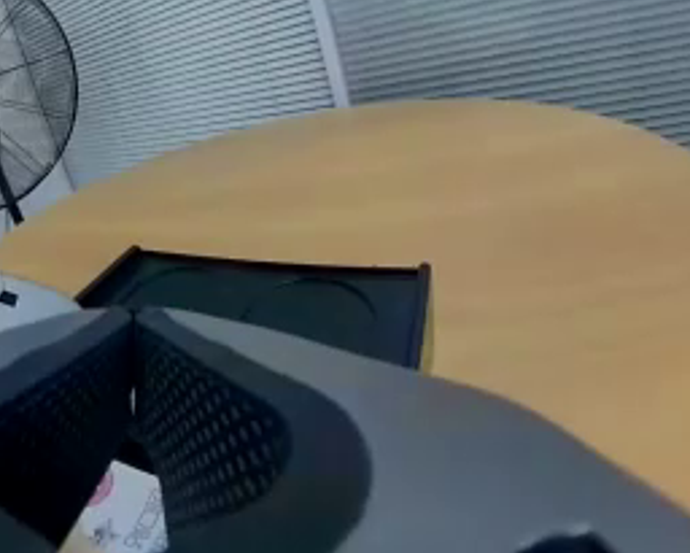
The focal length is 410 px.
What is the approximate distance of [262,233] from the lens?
49.8 cm

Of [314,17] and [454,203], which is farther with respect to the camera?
[314,17]

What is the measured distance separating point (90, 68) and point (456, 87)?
103.1 cm

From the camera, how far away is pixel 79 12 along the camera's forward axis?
0.831 meters

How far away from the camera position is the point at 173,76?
0.936 m

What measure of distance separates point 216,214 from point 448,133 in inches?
14.31

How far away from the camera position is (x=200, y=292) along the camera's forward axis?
0.296 meters

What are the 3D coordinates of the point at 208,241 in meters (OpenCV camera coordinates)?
(-0.163, -0.038, 0.497)

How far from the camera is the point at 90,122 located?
3.566 feet

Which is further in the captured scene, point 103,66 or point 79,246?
point 103,66

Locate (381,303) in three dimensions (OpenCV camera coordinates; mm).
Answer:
(22, 16, 276)

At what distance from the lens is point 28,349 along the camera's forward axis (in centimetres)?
7.8

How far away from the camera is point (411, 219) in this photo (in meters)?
0.480

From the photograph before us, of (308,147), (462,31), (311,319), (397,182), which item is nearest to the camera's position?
(311,319)

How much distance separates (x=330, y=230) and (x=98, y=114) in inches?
40.77

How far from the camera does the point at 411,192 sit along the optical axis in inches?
20.53

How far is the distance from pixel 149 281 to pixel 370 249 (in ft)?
0.749

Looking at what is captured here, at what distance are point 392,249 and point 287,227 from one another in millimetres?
131

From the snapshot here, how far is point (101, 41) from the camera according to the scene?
2.920 ft

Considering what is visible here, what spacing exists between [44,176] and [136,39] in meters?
0.488

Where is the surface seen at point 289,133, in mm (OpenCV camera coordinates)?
(-92, -263, 754)

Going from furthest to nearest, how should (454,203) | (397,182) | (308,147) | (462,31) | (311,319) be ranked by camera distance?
1. (462,31)
2. (308,147)
3. (397,182)
4. (454,203)
5. (311,319)
